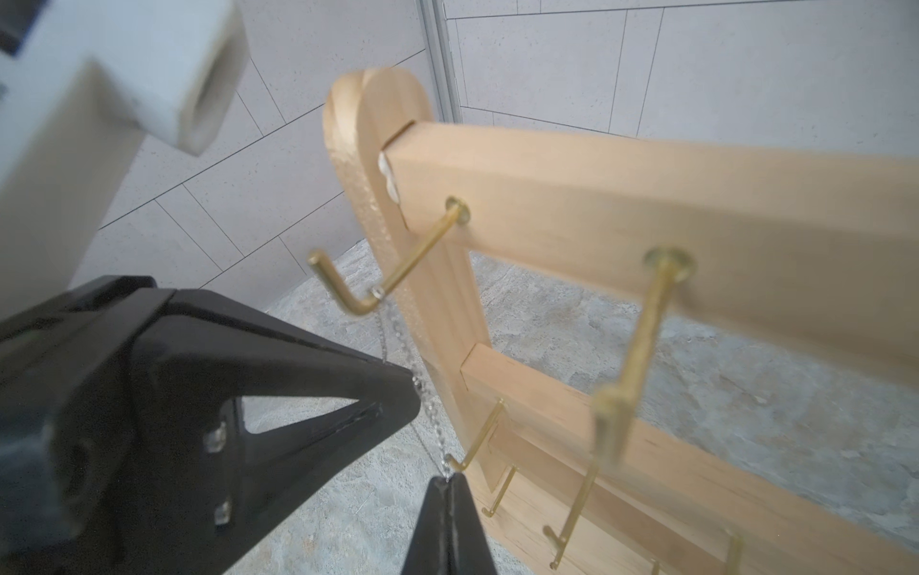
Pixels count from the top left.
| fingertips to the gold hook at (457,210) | 7 centimeters |
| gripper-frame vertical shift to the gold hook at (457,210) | up: 7 centimeters |
